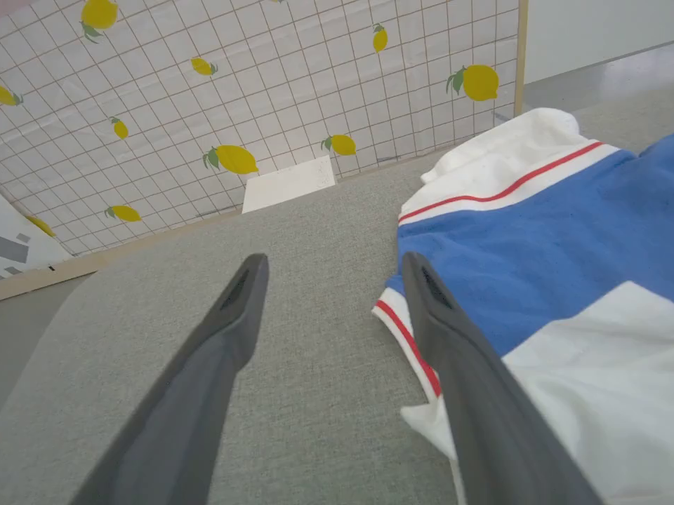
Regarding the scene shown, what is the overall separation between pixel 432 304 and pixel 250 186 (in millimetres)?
842

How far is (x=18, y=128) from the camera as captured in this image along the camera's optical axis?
715 mm

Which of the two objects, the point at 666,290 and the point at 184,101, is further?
the point at 184,101

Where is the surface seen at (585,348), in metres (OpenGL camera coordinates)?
(0.123, -0.048, -0.175)

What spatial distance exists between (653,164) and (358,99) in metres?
0.65

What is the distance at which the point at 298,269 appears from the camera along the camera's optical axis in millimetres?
278

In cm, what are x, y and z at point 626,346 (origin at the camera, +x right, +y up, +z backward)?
(14.1, -4.6, -17.1)

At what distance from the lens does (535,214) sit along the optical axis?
0.25 m

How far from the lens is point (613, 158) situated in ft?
0.83

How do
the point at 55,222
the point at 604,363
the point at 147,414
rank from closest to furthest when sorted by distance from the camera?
the point at 147,414
the point at 604,363
the point at 55,222

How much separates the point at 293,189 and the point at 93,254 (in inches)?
27.03

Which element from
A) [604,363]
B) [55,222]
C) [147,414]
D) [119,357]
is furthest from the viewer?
[55,222]

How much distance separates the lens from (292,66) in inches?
28.42

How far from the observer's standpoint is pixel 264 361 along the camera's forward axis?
0.737 feet

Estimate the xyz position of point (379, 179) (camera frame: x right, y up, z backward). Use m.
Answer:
(0.043, 0.075, -0.356)

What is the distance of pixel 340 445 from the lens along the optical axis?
0.18m

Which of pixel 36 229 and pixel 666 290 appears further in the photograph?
pixel 36 229

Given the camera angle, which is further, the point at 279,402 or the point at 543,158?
the point at 543,158

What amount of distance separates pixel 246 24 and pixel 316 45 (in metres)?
0.15

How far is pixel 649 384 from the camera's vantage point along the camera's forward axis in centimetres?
15.5

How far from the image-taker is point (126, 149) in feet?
2.59

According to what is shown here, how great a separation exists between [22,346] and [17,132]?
592 mm

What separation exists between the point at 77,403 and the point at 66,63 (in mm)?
734
